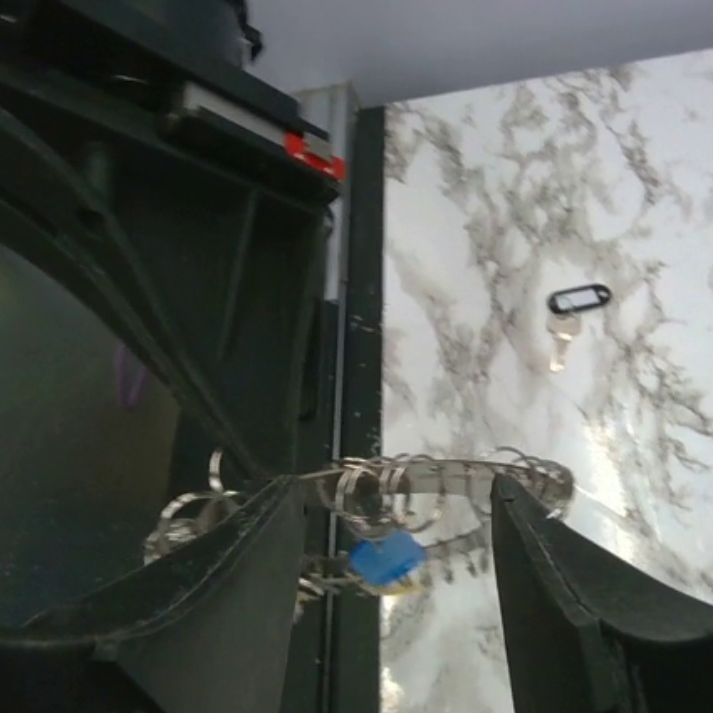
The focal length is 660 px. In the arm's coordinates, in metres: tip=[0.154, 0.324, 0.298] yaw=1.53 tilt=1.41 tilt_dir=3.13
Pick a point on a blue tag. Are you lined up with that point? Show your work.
Blue tag: pixel (381, 562)
Where the gripper would land if lowered vertically: (487, 675)
Gap right in the picture ≈ -0.019 m
Gap up in the picture ≈ 0.007 m
Picture right, in the arm's axes = (cos(yaw), sin(yaw)) = (cos(1.53), sin(1.53)) = (0.041, 0.999)
Picture up, in the arm's axes = (-sin(yaw), cos(yaw)) = (-0.999, 0.041)
Move = gap right × picture right + gap up × picture up = -0.019 × (0.041, 0.999) + 0.007 × (-0.999, 0.041) = (-0.008, -0.019) m
Goal = tip + move = (0.154, 0.324) + (-0.008, -0.019) = (0.146, 0.305) m
Length of the move = √((-0.008)² + (-0.019)²) = 0.021 m
Lined up (within 0.02 m)? 0.021 ≥ 0.02, so no
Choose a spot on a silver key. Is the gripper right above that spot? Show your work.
Silver key: pixel (564, 327)
Where the gripper would land if lowered vertically: (487, 675)
Gap right in the picture ≈ 0.073 m
Gap up in the picture ≈ 0.241 m
Picture right, in the arm's axes = (cos(yaw), sin(yaw)) = (cos(1.53), sin(1.53)) = (0.041, 0.999)
Picture up, in the arm's axes = (-sin(yaw), cos(yaw)) = (-0.999, 0.041)
Move = gap right × picture right + gap up × picture up = 0.073 × (0.041, 0.999) + 0.241 × (-0.999, 0.041) = (-0.238, 0.083) m
Goal = tip + move = (0.154, 0.324) + (-0.238, 0.083) = (-0.084, 0.407) m
Length of the move = √((-0.238)² + 0.083²) = 0.252 m
Lined up (within 0.02 m)? 0.252 ≥ 0.02, so no
